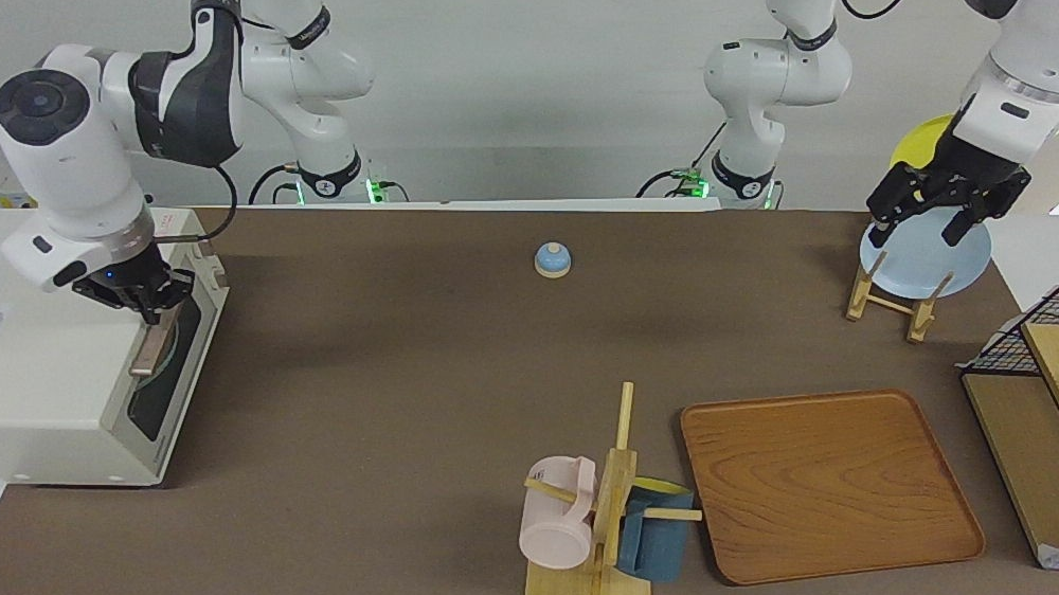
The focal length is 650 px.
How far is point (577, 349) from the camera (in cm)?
106.1
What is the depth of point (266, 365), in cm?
103.2
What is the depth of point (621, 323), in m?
1.10
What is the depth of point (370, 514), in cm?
89.7
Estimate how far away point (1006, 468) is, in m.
0.94
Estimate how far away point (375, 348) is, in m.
1.05
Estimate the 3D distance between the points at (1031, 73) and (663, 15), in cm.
119.5
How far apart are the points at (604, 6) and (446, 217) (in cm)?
73.2
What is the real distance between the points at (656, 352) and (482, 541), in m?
0.41
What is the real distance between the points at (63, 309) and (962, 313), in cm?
136.7
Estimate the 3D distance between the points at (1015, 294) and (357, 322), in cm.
114.6
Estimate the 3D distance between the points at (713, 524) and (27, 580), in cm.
89.8
